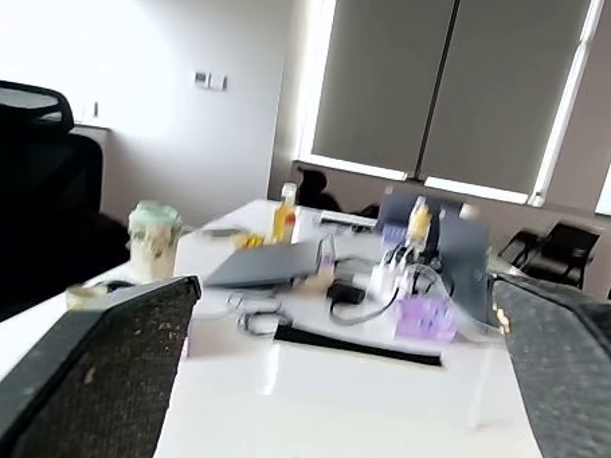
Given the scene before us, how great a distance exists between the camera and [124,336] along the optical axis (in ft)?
0.23

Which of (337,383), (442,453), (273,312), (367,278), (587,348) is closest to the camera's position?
(587,348)

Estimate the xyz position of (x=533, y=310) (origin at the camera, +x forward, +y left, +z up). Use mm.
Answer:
(74, -43, -16)

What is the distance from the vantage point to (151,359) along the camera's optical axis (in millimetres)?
78

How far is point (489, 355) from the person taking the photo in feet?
2.33

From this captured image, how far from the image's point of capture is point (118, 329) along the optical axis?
7.0cm

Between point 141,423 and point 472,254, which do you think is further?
point 472,254

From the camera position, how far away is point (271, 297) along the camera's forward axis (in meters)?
0.83

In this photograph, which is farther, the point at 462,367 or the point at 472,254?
the point at 472,254

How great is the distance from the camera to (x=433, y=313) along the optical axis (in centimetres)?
73.7

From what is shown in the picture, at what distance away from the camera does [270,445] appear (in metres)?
0.42

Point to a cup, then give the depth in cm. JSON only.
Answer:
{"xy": [155, 238], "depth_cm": 75.1}

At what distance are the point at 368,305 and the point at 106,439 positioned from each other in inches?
32.36

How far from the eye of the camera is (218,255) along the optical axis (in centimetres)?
106.5

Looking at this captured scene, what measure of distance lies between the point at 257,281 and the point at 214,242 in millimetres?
423

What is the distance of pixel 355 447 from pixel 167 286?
42.3 centimetres

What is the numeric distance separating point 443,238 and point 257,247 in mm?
488

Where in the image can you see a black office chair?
(7, 207)

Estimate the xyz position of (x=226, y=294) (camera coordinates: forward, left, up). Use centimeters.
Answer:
(80.5, 15.5, -13.1)
